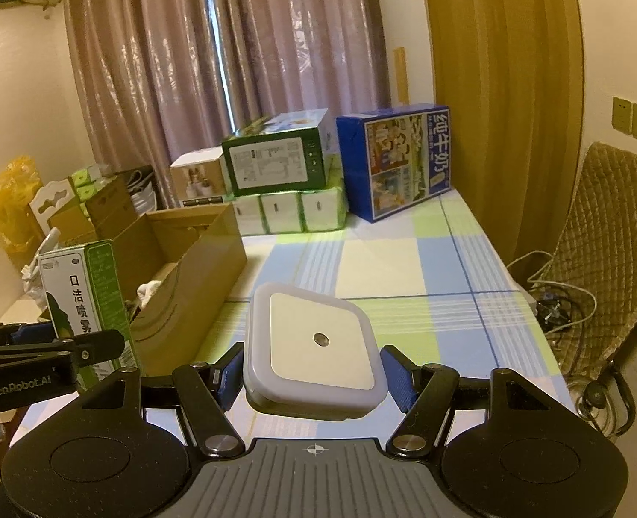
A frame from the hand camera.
### Judging from the image, how far is the spot at pixel (215, 375) from the spot at pixel (78, 210)? Give it in centimeters. Reply in plain English.
The spot at pixel (78, 210) lies at a distance from the spot at pixel (215, 375) of about 138.5 centimeters.

### Can you tell if the spot at pixel (493, 312) is closer to the camera than the spot at pixel (284, 169)? (Y/N)
Y

### How far is the spot at pixel (78, 210) from me, looking through this camera? Give it in centimeters. Reply in plain English.
The scene depth at the spot at pixel (78, 210) is 105.7 centimeters.

